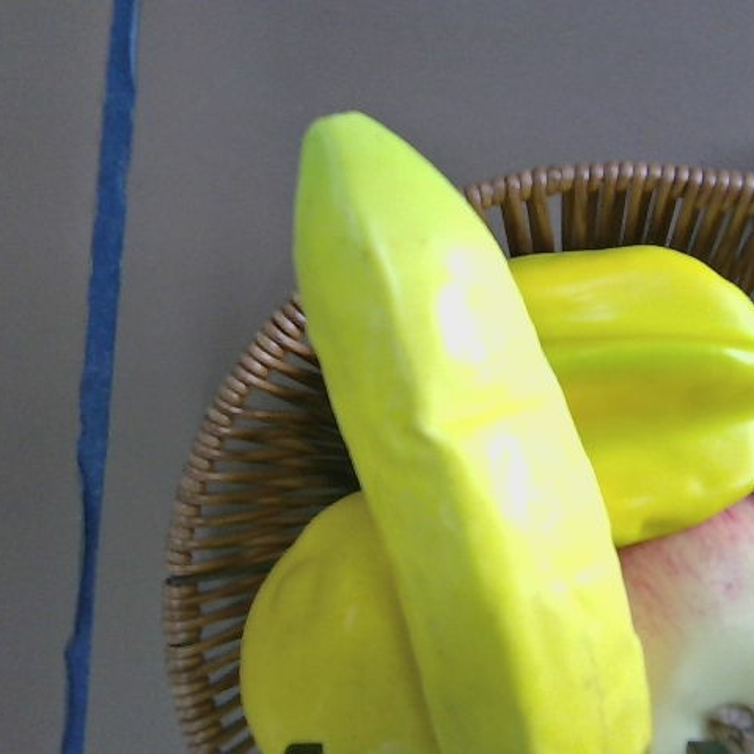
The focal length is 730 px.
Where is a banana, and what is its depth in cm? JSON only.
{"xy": [453, 415], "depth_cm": 11.4}
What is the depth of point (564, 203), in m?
0.18
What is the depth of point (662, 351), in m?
0.15
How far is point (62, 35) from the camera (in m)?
0.22
